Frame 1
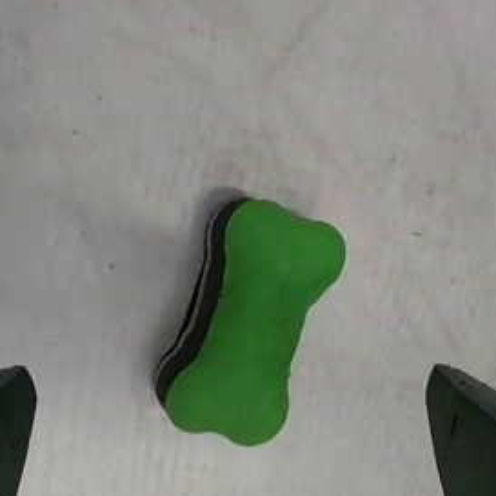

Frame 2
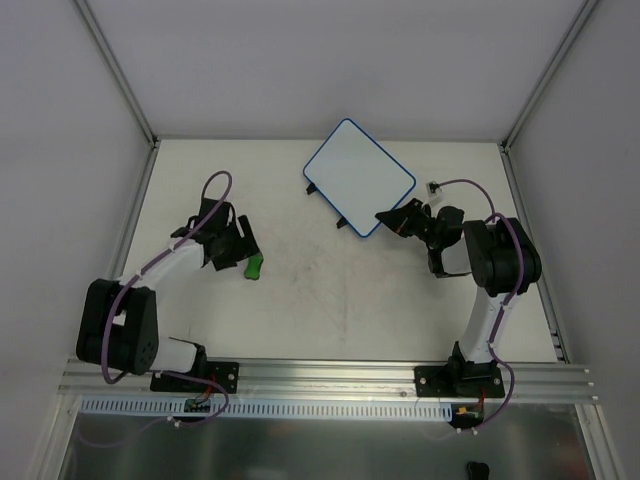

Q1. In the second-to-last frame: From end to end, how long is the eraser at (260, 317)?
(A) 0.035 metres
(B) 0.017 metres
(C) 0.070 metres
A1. C

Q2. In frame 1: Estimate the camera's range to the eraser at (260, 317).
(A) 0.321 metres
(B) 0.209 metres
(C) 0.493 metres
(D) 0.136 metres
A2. B

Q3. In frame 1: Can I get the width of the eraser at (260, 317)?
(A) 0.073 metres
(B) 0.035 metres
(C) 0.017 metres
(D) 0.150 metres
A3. B

